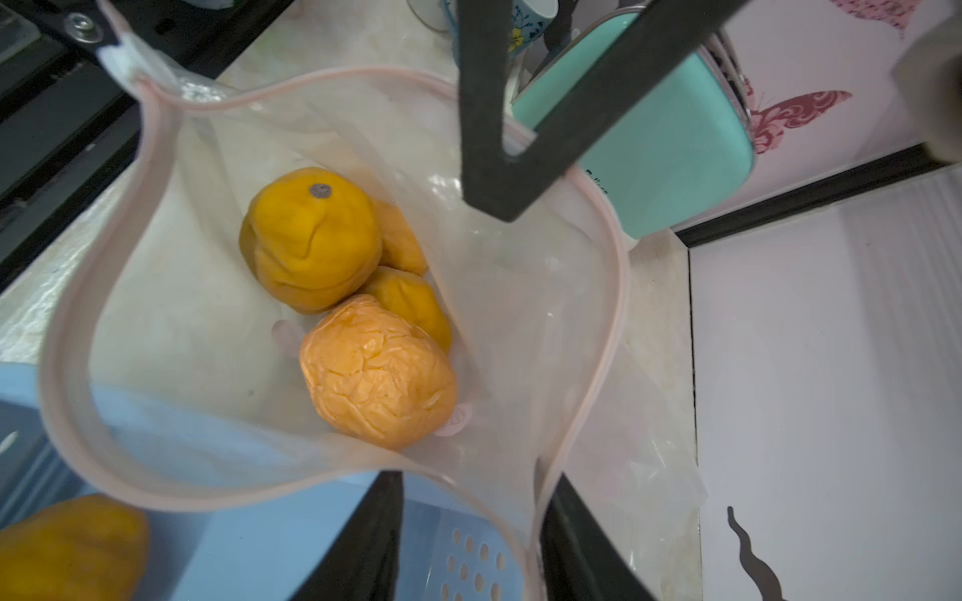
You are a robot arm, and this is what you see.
Compared to 4 centimeters, is one of the potatoes wider? True or false?
Answer: true
What's the camera depth reading for the potatoes? Reply in plain English.
Answer: In camera coordinates, the potatoes have a depth of 15.9 centimeters.
